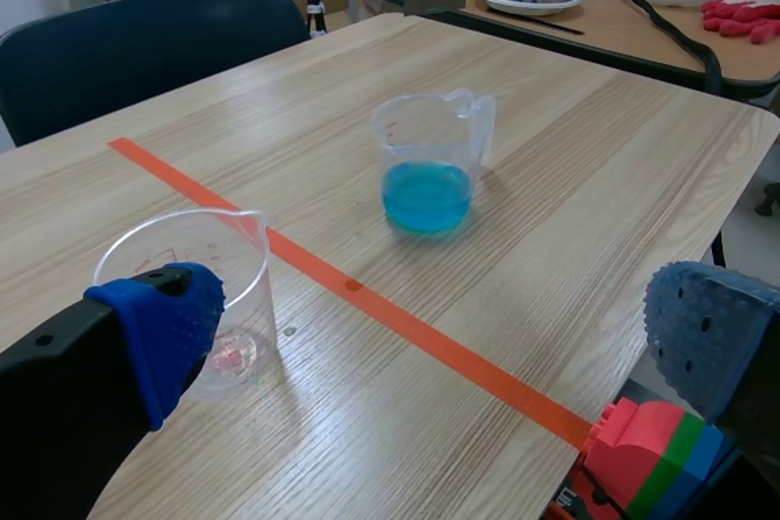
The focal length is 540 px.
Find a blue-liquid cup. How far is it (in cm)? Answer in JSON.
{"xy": [437, 174], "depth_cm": 40.5}
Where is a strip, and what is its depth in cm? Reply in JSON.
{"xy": [561, 422], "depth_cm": 31.1}
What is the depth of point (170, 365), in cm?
9.6
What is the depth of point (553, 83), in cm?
67.1
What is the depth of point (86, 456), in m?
0.079
